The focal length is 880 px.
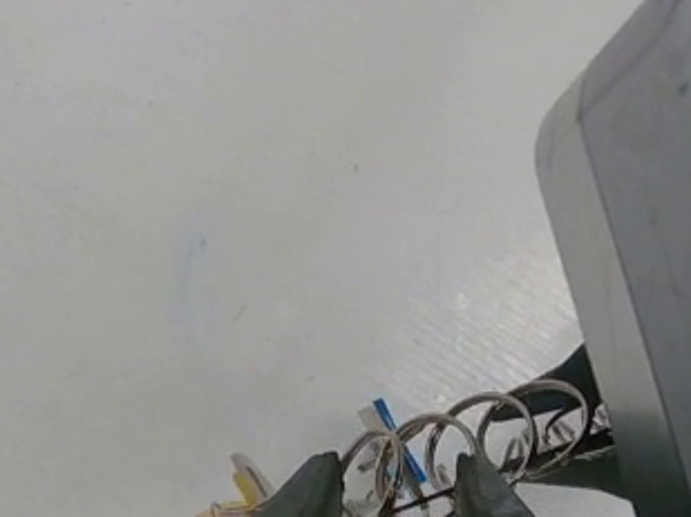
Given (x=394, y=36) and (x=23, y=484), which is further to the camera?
(x=394, y=36)

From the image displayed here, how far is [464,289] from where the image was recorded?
0.391 m

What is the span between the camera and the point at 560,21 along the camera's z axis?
422mm

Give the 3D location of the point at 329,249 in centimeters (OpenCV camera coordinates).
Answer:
(-0.7, -0.3, 40.0)

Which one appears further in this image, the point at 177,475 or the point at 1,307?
the point at 1,307

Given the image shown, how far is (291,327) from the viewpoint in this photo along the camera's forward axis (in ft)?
1.285

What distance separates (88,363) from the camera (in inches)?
15.48

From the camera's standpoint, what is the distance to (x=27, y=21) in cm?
43.9

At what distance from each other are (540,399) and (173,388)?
0.744 feet

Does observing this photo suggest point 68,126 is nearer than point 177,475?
No

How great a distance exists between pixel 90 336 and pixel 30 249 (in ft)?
0.163

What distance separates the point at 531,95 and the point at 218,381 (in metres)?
0.194

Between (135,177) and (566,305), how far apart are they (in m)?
0.204

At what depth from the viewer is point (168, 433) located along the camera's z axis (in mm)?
383

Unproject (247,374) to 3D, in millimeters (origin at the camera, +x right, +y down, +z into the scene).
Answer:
(-43, 52, 387)

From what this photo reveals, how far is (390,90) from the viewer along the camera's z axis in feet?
1.372

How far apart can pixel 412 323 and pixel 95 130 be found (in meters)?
0.172

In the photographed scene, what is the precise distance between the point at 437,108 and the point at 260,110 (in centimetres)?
8.1

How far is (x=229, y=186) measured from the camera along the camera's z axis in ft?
1.348

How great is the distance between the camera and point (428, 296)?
39.1cm

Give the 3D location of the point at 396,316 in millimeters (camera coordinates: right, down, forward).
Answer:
(23, 26, 390)
